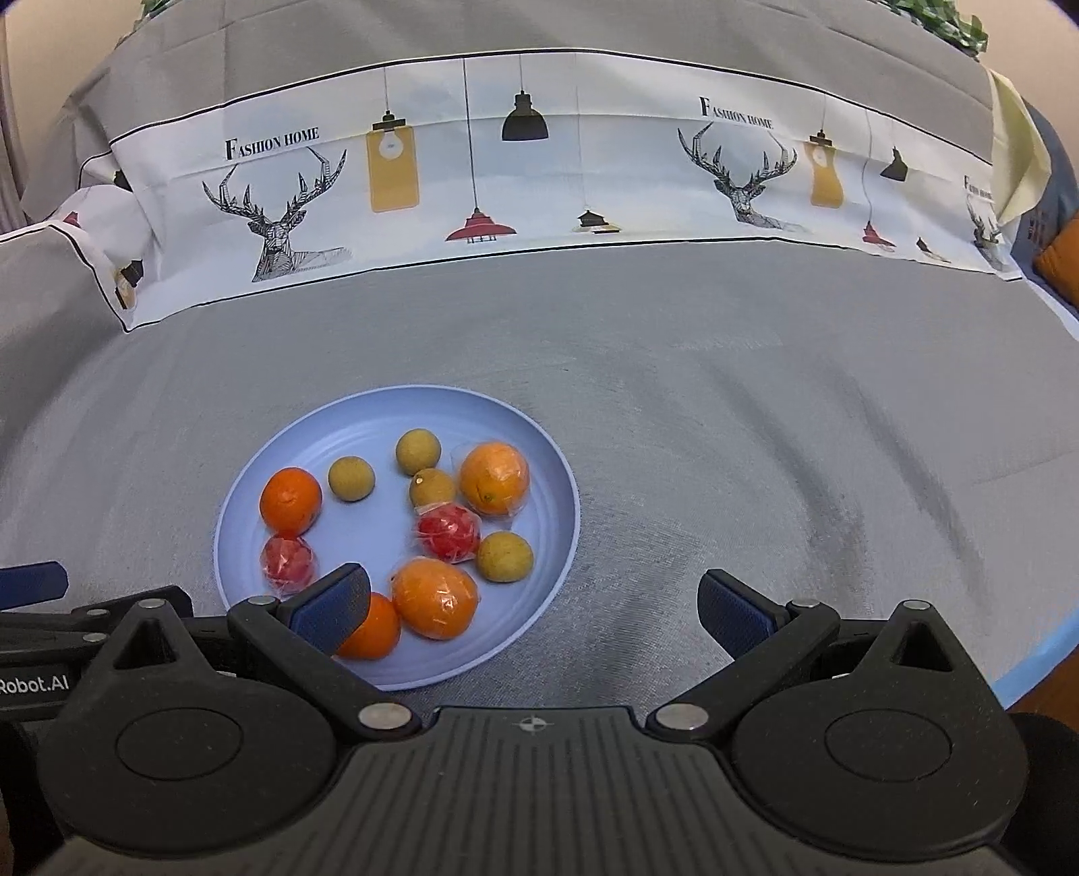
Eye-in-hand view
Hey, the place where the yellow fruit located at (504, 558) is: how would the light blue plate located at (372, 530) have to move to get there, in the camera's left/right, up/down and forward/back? 0.075 metres to the right, 0.007 metres down, 0.029 metres back
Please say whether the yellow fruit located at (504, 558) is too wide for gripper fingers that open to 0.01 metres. yes
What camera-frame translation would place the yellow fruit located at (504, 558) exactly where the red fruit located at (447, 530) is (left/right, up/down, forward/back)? 0.027 metres to the left, 0.013 metres up, 0.001 metres forward
